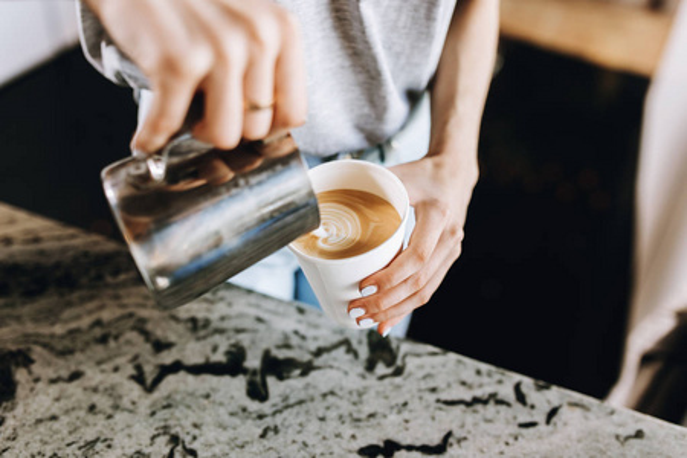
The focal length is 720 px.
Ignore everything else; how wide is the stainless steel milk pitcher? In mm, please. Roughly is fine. Approx. 98 millimeters.
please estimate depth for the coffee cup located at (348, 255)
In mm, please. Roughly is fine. Approx. 458 millimeters.
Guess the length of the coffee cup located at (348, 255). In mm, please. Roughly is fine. Approx. 101 millimeters.
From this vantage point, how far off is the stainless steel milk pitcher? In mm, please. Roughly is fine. Approx. 361 millimeters.
